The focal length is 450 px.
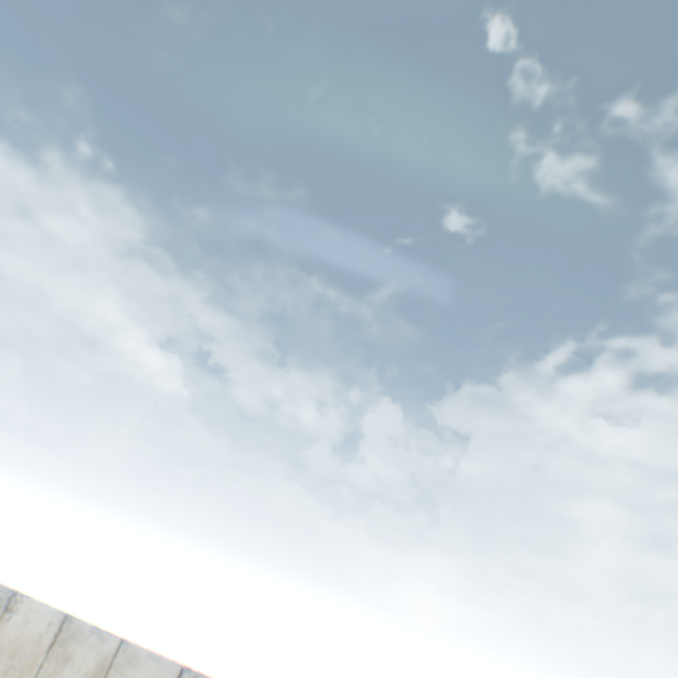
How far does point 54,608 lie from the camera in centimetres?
804

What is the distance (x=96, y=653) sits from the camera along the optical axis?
7611mm

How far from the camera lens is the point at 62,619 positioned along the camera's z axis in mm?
7923

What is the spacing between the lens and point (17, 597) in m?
8.20

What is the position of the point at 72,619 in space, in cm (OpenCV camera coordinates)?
(-480, 498, 791)

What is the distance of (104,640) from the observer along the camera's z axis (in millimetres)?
7694

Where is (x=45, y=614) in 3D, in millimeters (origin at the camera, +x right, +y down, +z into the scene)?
(-5347, 4951, 8001)

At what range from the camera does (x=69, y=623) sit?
7.88m

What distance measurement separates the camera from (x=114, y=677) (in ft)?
24.3

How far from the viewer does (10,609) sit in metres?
8.10

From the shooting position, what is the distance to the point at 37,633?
7.85 metres
